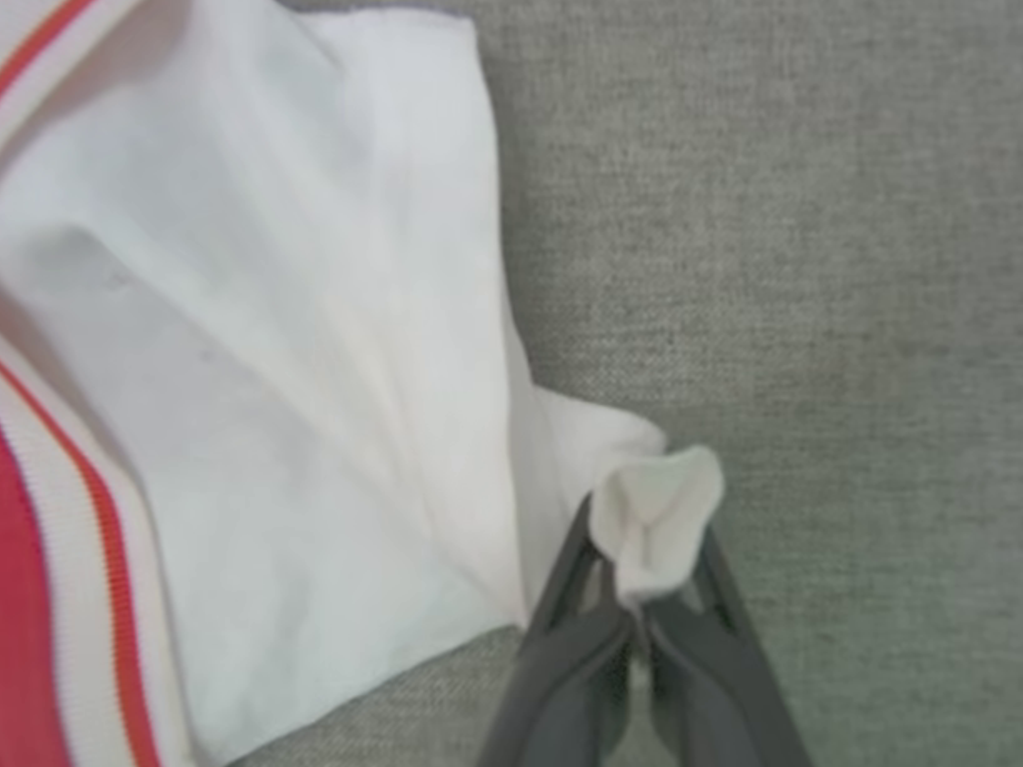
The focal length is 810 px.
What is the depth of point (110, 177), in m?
0.11
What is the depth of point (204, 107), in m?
0.11
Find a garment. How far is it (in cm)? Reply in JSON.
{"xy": [75, 457], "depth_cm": 11.9}
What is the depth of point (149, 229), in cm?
11.3
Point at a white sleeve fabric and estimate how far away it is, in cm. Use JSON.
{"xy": [239, 229], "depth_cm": 11.4}
